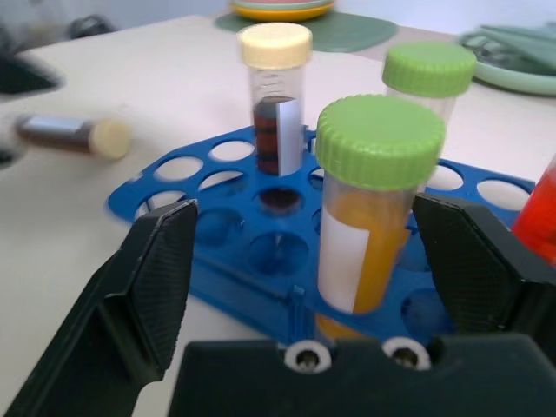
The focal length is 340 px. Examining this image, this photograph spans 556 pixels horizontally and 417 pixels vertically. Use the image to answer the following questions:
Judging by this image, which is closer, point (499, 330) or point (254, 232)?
point (499, 330)

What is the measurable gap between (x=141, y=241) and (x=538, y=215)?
0.153 metres

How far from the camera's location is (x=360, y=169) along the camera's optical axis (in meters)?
0.082

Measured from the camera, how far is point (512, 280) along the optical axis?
6.1 centimetres

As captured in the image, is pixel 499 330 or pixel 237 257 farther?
pixel 237 257

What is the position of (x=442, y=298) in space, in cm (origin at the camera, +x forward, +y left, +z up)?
(8.6, -4.2, -2.3)

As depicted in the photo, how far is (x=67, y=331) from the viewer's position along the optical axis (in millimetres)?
56

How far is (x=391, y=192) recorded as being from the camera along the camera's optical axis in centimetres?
8.6

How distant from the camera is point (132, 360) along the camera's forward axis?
65 millimetres

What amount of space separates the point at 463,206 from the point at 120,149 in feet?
0.893

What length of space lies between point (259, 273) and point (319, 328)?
32mm

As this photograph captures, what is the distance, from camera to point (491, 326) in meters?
0.067

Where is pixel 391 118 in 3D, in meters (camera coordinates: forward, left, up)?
(0.089, -0.030, 0.023)

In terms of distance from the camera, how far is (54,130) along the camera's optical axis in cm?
27.7

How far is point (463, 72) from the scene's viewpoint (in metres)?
0.121

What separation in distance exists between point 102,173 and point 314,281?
8.44 inches

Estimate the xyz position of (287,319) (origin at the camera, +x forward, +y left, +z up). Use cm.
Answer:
(13.0, -0.5, -4.2)

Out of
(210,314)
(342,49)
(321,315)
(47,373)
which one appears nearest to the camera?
(47,373)

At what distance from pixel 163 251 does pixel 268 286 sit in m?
0.062

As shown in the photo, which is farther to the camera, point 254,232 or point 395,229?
point 254,232

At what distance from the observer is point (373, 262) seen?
0.341ft

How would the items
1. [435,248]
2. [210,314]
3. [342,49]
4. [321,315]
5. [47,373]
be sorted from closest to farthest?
[47,373], [435,248], [321,315], [210,314], [342,49]

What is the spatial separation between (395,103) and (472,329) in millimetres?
60
